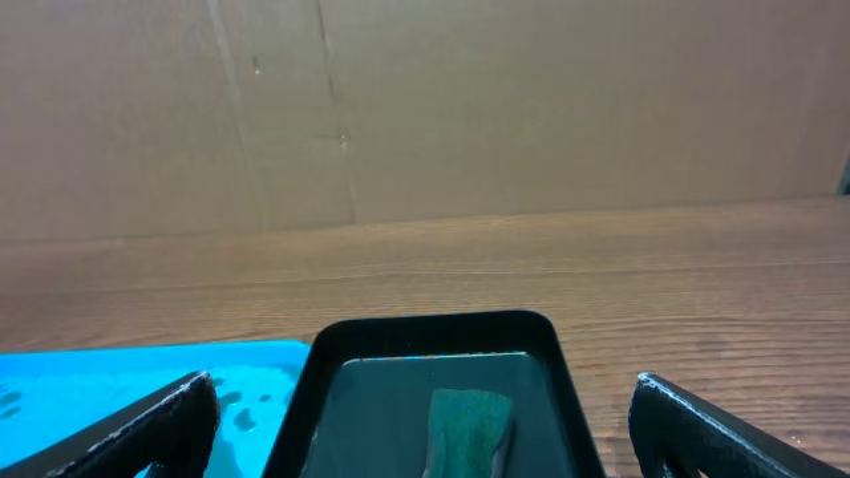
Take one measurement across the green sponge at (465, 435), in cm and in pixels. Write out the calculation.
Real size ≈ 5.4 cm
Opposite edges: (429, 431), (509, 440)
Size in pixels = √((509 − 429)² + (440 − 431)²) = 81 px
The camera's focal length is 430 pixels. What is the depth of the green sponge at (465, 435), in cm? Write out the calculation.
Distance = focal length × real size / size in pixels = 430 × 5.4 / 81 = 28.7 cm
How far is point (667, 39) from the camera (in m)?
0.523
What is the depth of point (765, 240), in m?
0.494
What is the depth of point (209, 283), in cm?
53.3
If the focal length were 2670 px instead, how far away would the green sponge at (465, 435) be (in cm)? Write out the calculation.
Distance = focal length × real size / size in pixels = 2670 × 5.4 / 81 = 178.0 cm
